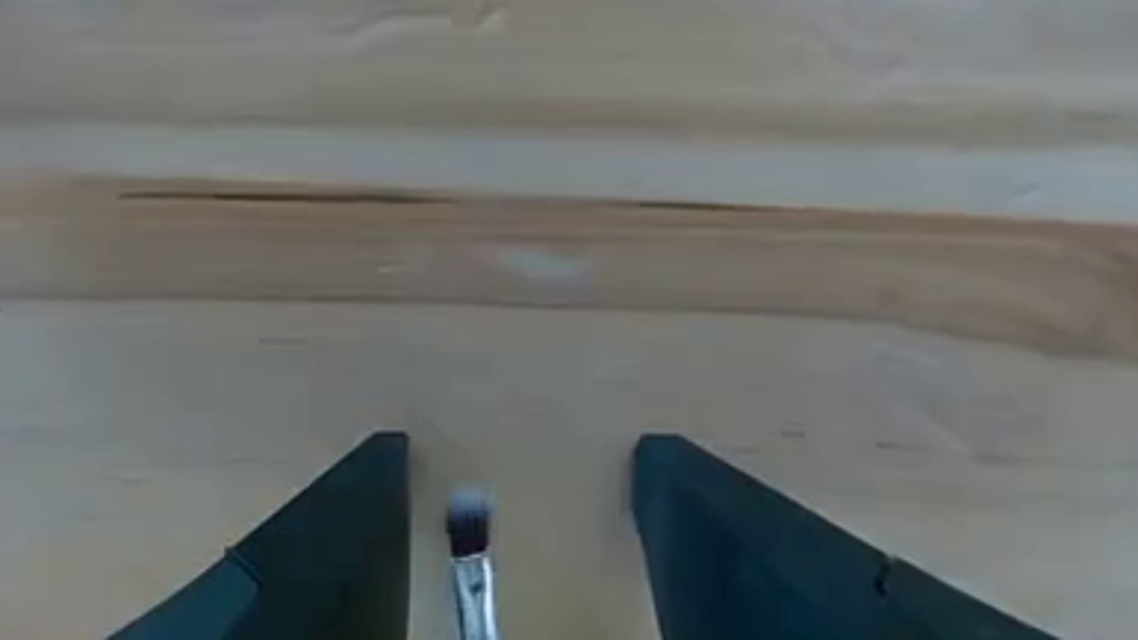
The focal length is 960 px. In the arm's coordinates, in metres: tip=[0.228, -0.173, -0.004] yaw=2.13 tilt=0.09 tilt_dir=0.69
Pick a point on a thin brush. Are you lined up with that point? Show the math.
Thin brush: at (476, 635)
Spot straight below the gripper: (545, 478)
Gap right in the picture ≈ -0.008 m
Gap up in the picture ≈ -0.021 m
Picture right, in the arm's axes = (cos(yaw), sin(yaw)) = (cos(2.13), sin(2.13)) = (-0.531, 0.848)
Picture up, in the arm's axes = (-sin(yaw), cos(yaw)) = (-0.848, -0.531)
Move = gap right × picture right + gap up × picture up = -0.008 × (-0.531, 0.848) + (-0.021) × (-0.848, -0.531) = (0.022, 0.004) m
Target = tip + move = (0.228, -0.173) + (0.022, 0.004) = (0.250, -0.169) m
Distance to move = √(0.022² + 0.004²) = 0.022 m
Lined up (within 0.02 m)? 0.022 ≥ 0.02, so no
